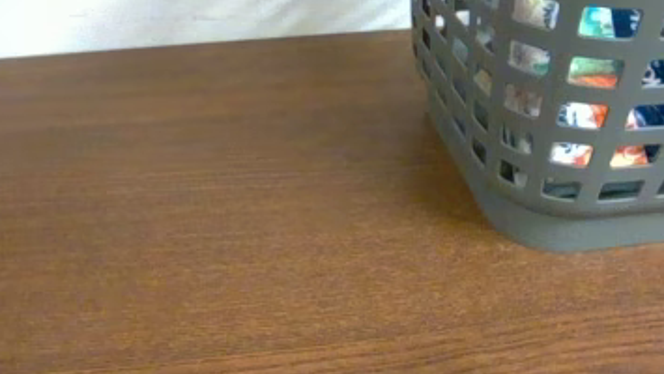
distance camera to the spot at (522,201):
33.7 centimeters
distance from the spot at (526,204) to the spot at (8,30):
51.0 centimeters
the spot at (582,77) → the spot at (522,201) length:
7.9 centimeters
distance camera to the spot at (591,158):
30.1 centimeters
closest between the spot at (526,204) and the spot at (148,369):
The spot at (148,369)
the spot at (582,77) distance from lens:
28.3 centimeters
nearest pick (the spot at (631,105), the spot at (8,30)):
The spot at (631,105)
